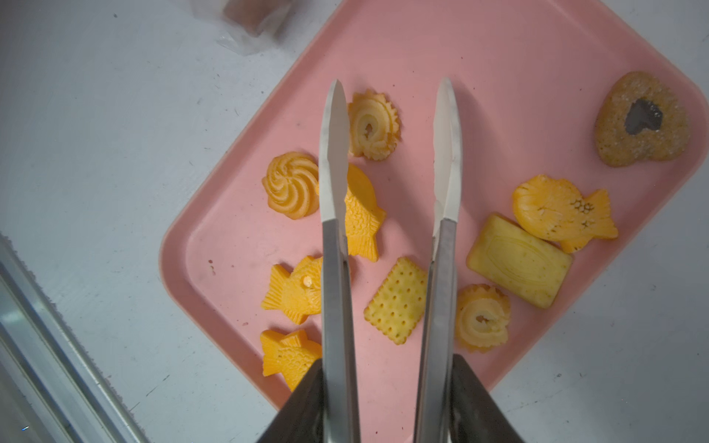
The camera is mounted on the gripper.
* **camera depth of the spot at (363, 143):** 6.7 inches
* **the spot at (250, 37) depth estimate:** 7.1 inches
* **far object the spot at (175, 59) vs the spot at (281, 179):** the spot at (175, 59)
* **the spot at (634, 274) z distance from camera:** 6.3 inches
